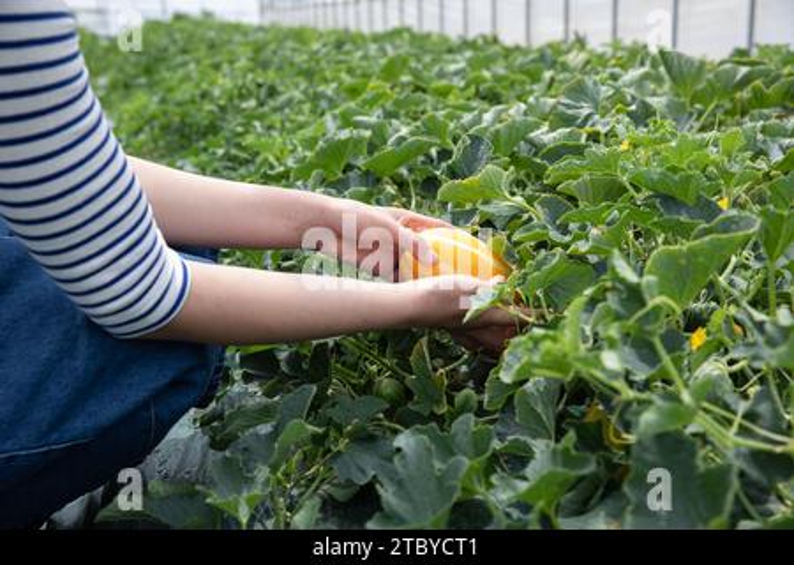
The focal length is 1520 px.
- Is the camera more than 2 m away from the yellow melon located at column 454, row 256?
- no
- Is the camera more than 0.8 m away from point column 501, row 461?
- yes
- Is the camera more than 0.55 m away from point column 549, row 484?
- yes
- Is the camera more than 0.7 m away from point column 207, row 292?
- yes
- Is the camera more than 1 m away from point column 39, row 299?
- yes
